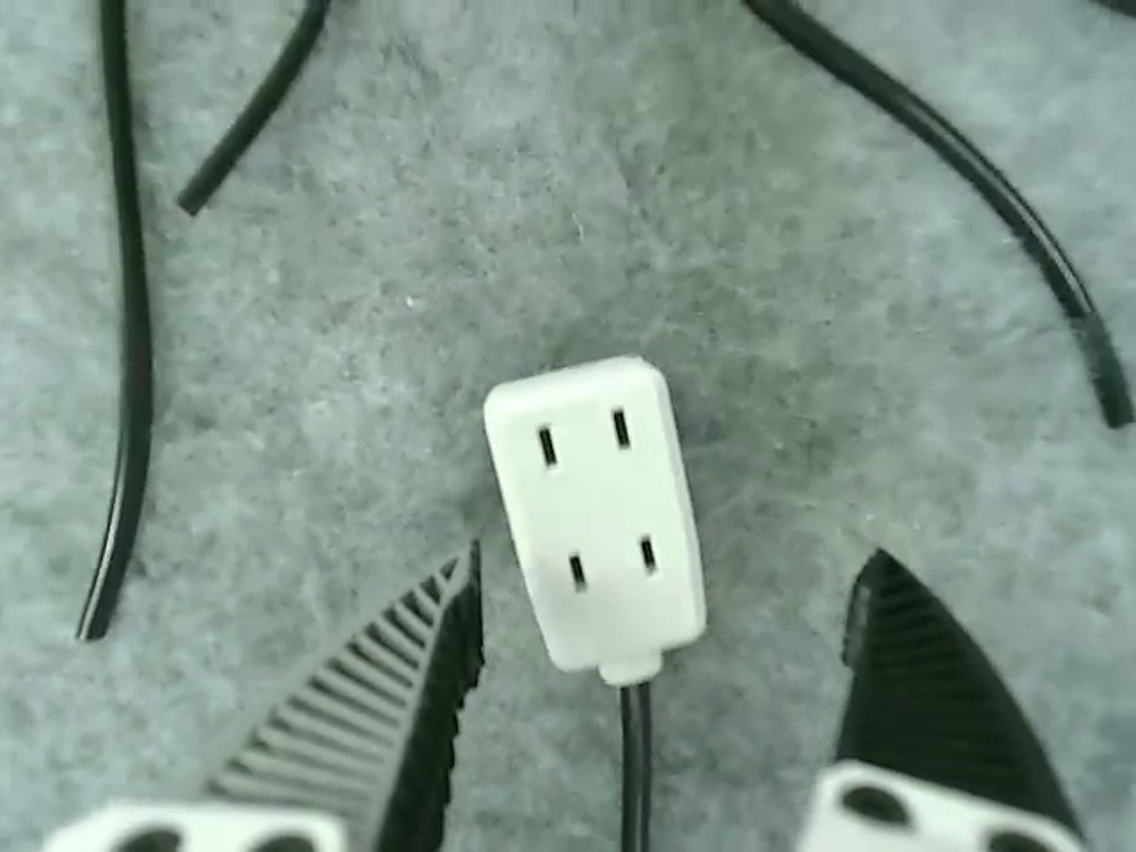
Q1. Ignore everything else; how wide is the white plastic outlet block?
A1. I'd say 0.027 metres.

Q2. How far is the white plastic outlet block from where the picture was taken?
A2. 0.121 metres or so.

Q3. What is the longest measurement of the white plastic outlet block?
A3. It's about 0.053 metres long.

